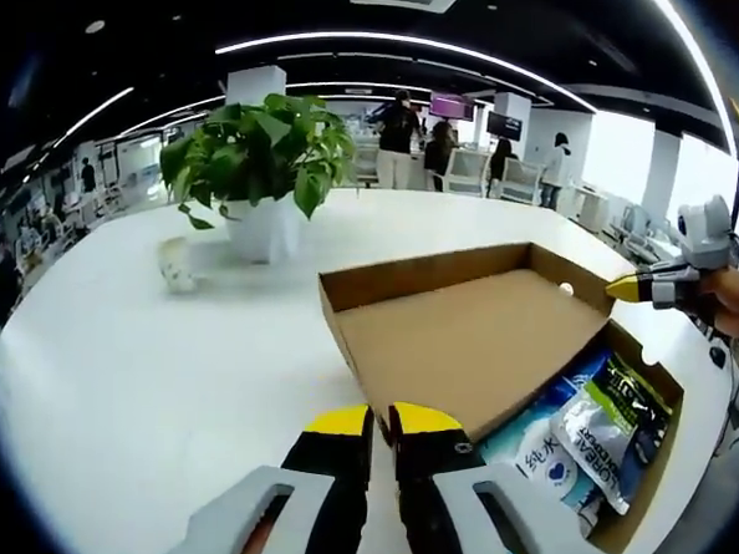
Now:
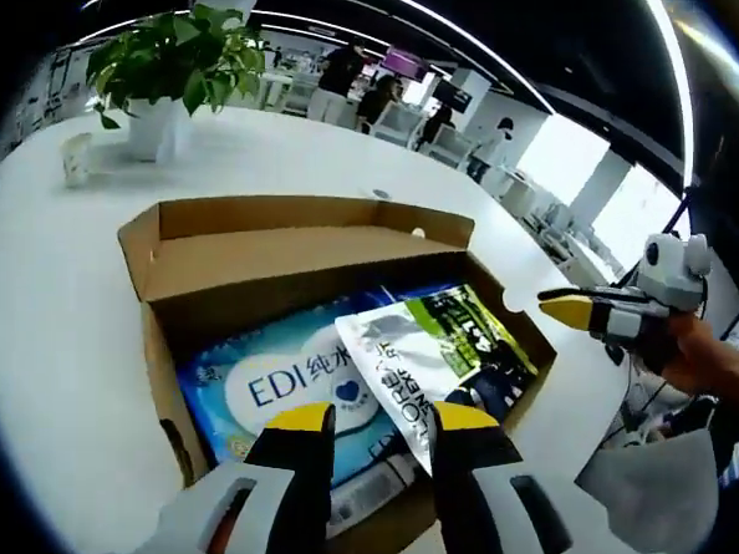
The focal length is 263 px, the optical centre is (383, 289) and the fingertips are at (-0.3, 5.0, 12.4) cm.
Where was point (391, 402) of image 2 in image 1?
[592, 471]
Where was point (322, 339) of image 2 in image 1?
[533, 436]
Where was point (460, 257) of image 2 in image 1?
[607, 326]
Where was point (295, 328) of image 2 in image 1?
[511, 432]
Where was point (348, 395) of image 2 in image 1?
[558, 474]
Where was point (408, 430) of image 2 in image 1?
[605, 487]
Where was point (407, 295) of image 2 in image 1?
[582, 379]
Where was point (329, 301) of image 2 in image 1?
[531, 404]
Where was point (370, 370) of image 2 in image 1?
[576, 452]
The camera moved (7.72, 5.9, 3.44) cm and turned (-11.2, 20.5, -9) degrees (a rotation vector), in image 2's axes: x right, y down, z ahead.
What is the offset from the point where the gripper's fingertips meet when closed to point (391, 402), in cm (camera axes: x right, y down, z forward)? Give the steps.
In image 1: (592, 471)
Lens distortion: too large to triangulate
Depth by eye ≈ 14.1 cm
Right of the camera ≈ 0.4 cm
Down from the camera ≈ 6.5 cm
From the fingertips = (right, down, depth) − fingertips = (0.4, 6.5, 14.1) − (-0.3, 5.0, 12.4) = (0.7, 1.5, 1.7) cm
Between the fingers? no
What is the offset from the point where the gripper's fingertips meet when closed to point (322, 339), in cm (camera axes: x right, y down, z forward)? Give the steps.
In image 1: (533, 436)
Lens distortion: too large to triangulate
Depth by eye ≈ 17.4 cm
Right of the camera ≈ -4.2 cm
Down from the camera ≈ 3.4 cm
From the fingertips = (right, down, depth) − fingertips = (-4.2, 3.4, 17.4) − (-0.3, 5.0, 12.4) = (-3.9, -1.6, 5.0) cm
Between the fingers? no
